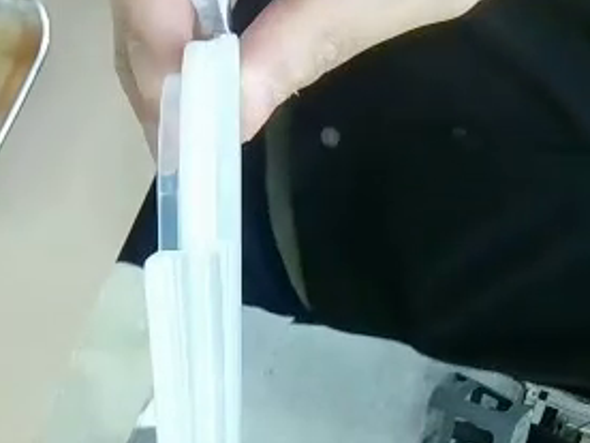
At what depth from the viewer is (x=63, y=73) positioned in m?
0.464

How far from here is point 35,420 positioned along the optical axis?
49.2 cm

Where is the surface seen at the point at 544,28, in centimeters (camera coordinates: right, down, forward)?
(15.1, -11.5, 43.9)

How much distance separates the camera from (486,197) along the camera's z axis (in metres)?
0.466

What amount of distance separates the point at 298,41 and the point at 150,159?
1.238 ft

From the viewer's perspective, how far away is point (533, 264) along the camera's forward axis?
0.453 m

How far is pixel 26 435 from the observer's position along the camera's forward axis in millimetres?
488

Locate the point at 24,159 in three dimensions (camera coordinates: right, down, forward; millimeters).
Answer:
(-163, -40, 452)

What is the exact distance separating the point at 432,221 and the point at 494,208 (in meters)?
0.045

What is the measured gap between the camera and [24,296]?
47.0 cm

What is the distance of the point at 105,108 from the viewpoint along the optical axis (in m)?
0.498

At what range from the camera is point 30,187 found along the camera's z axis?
1.509ft

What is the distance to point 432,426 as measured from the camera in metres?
3.373

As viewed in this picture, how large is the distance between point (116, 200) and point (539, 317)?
0.945 feet

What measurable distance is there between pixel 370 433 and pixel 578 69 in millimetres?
2686

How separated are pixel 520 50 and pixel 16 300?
0.348 meters

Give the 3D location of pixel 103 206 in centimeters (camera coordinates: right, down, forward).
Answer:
(-12.8, -1.1, 51.0)
